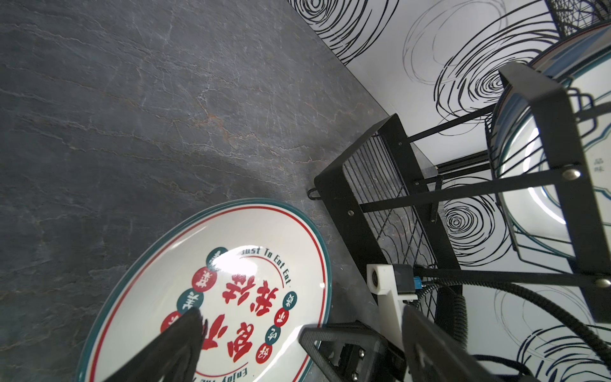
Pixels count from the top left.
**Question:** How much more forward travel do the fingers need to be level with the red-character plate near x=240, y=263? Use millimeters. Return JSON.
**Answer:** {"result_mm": 77}

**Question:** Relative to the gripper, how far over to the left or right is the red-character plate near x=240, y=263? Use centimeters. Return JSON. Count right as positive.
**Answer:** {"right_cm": -5.4}

